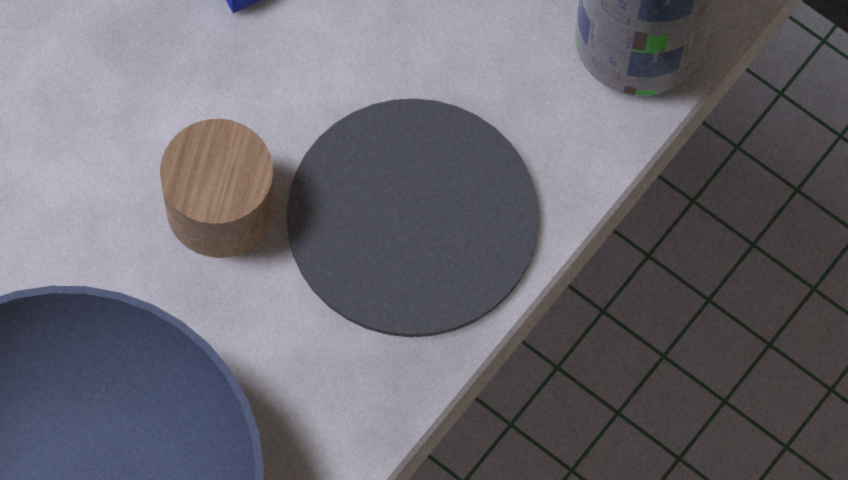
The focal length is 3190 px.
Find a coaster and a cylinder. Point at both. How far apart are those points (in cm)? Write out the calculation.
Coaster: at (412, 217), depth ~ 126.3 cm
Cylinder: at (218, 187), depth ~ 122.9 cm
Gap across the image ~ 7.5 cm
Depth gap = 126.3 - 122.9 = 3.4 cm
Straight-line distance = sqrt(gap across the image**2 + depth gap**2) = sqrt(7.5**2 + 3.4**2) = 8.2 cm
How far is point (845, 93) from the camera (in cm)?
222.1
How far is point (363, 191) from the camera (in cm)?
126.7
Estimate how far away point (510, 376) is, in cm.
214.6
